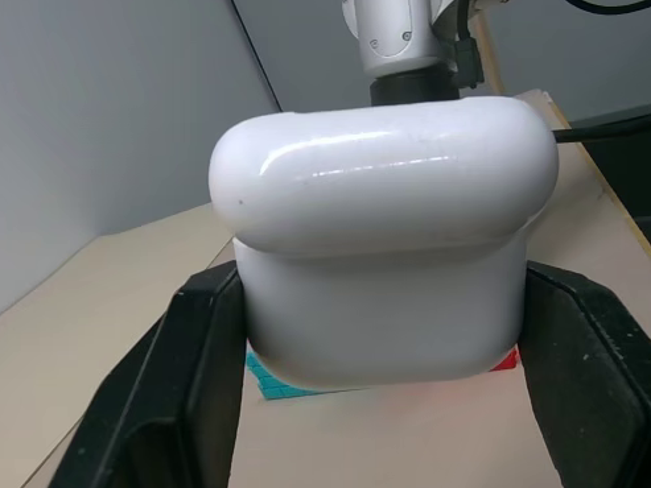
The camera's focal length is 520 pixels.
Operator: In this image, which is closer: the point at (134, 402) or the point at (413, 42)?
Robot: The point at (134, 402).
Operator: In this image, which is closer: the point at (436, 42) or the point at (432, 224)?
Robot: The point at (432, 224).
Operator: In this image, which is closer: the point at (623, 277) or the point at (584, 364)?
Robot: The point at (584, 364).
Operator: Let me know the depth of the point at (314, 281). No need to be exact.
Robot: 83 millimeters.
